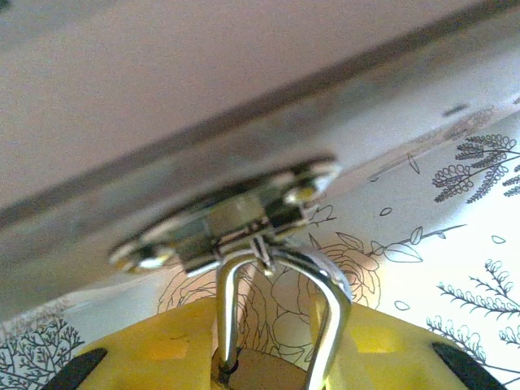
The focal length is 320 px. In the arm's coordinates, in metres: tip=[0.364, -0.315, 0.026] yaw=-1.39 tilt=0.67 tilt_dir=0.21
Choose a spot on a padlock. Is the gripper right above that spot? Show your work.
Padlock: at (258, 376)
Going straight down, the gripper lands at: (269, 307)
Offset right in the picture ≈ -0.003 m
Offset up in the picture ≈ -0.019 m
Picture right, in the arm's axes = (cos(yaw), sin(yaw)) = (cos(-1.39), sin(-1.39)) = (0.180, -0.984)
Picture up, in the arm's axes = (-sin(yaw), cos(yaw)) = (0.984, 0.180)
Move = offset right × picture right + offset up × picture up = -0.003 × (0.180, -0.984) + (-0.019) × (0.984, 0.180) = (-0.019, 0.000) m
Goal = tip + move = (0.364, -0.315) + (-0.019, 0.000) = (0.345, -0.315) m
Distance to move = √((-0.019)² + 0.000²) = 0.019 m
Lined up (within 0.02 m)? 0.019 < 0.02, so yes
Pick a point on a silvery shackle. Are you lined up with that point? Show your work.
Silvery shackle: at (329, 312)
Going straight down, the gripper lands at: (269, 307)
Offset right in the picture ≈ 0.014 m
Offset up in the picture ≈ 0.004 m
Picture right, in the arm's axes = (cos(yaw), sin(yaw)) = (cos(-1.39), sin(-1.39)) = (0.180, -0.984)
Picture up, in the arm's axes = (-sin(yaw), cos(yaw)) = (0.984, 0.180)
Move = offset right × picture right + offset up × picture up = 0.014 × (0.180, -0.984) + 0.004 × (0.984, 0.180) = (0.006, -0.013) m
Goal = tip + move = (0.364, -0.315) + (0.006, -0.013) = (0.370, -0.328) m
Distance to move = √(0.006² + (-0.013)²) = 0.014 m
Lined up (within 0.02 m)? 0.014 < 0.02, so yes
